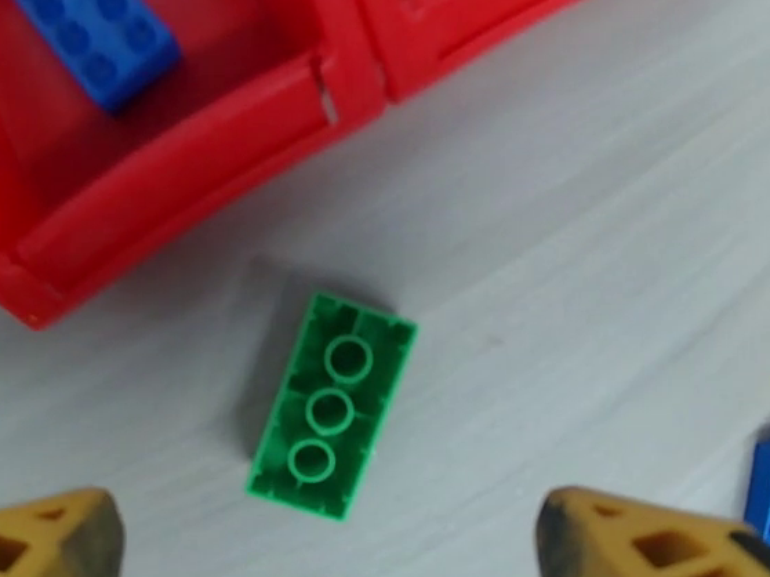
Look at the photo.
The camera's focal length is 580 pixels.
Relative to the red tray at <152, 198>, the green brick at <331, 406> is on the right in the image.
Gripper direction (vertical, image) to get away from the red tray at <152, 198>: down.
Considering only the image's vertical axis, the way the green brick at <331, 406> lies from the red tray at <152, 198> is down.
